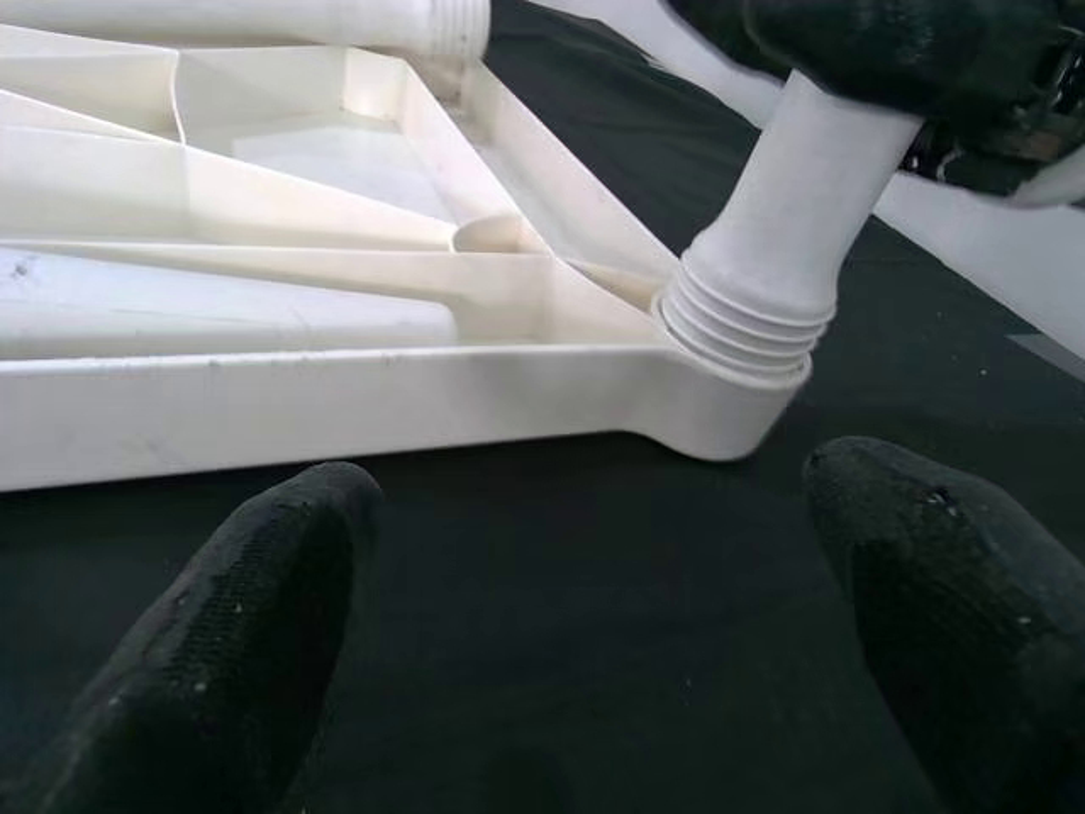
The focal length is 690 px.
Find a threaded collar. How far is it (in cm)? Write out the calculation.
Location: (743, 314)
Edges: (657, 301), (808, 356)
Size in the image = √((808 - 657)² + (356 - 301)²) = 161 px
Actual size ≈ 5.0 cm
Distance = focal length · actual size / size in the image = 690 · 5.0 / 161 = 21.4 cm
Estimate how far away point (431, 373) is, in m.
0.18
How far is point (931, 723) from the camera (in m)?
0.07
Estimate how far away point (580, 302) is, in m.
0.23
